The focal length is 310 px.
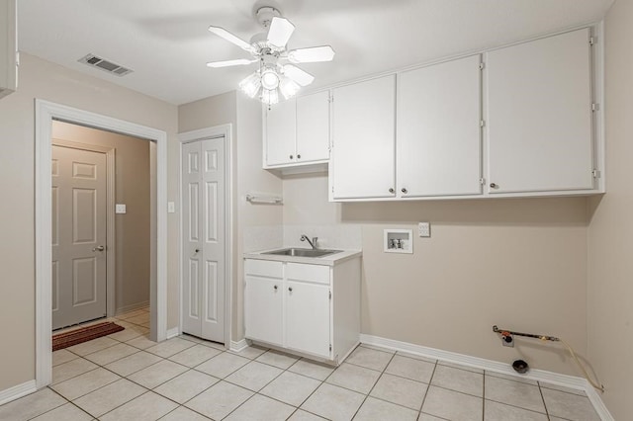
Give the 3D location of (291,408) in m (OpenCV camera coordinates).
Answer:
(-0.17, 1.31, 2.03)

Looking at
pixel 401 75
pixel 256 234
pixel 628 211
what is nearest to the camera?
pixel 628 211

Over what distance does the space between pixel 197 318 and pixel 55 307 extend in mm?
1690

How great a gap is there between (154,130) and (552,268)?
3.73 meters

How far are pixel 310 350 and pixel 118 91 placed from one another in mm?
2901

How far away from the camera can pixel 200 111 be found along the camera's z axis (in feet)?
10.5

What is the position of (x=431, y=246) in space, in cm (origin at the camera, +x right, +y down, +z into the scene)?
(103, 32, 275)

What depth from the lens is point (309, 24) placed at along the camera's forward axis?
1.95 m

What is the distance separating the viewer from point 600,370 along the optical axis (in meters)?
1.99

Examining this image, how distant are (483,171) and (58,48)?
3.22 metres

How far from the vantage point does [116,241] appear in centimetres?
399

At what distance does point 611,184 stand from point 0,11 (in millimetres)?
2914

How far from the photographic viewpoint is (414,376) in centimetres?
243

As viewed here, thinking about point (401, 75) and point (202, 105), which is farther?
point (202, 105)

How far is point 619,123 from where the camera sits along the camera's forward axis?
69.2 inches

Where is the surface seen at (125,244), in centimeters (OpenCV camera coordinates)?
(-254, 45, 409)

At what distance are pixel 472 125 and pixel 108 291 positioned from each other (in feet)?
14.6

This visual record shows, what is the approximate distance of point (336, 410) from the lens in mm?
2010

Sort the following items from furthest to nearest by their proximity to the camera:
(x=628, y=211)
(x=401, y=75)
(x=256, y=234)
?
(x=256, y=234), (x=401, y=75), (x=628, y=211)

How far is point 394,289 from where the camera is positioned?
9.55 feet

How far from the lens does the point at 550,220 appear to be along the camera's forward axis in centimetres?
232

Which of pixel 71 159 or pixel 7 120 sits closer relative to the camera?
pixel 7 120

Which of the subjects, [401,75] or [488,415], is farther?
[401,75]
